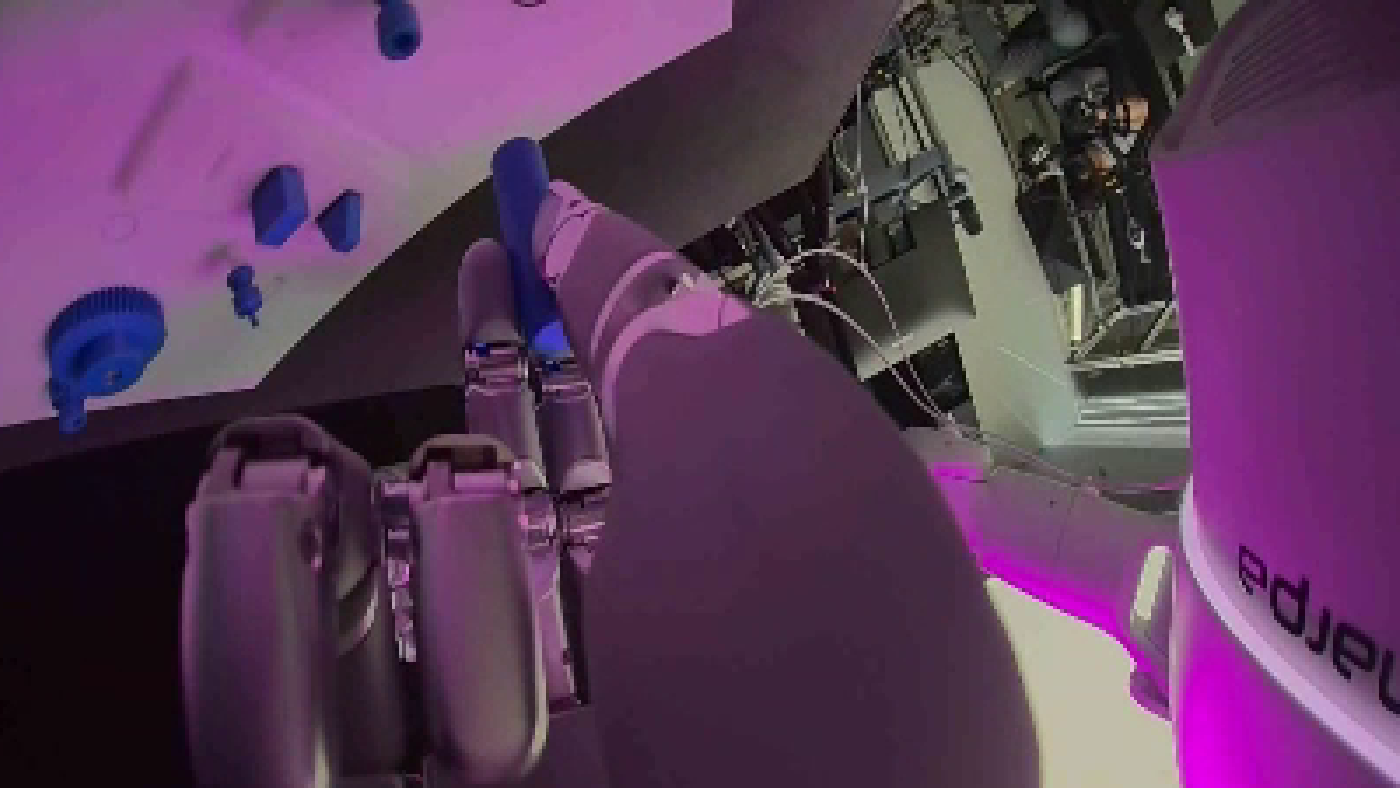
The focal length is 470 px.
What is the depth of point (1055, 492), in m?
0.334
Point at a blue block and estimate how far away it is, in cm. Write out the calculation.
Location: (281, 201)
Edge pixels: (280, 166), (280, 243)
Size in the image = 243 - 166 = 77 px
True size ≈ 2.4 cm
Distance = focal length · true size / size in the image = 470 · 2.4 / 77 = 14.6 cm
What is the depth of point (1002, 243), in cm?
242.7
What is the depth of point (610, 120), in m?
0.267
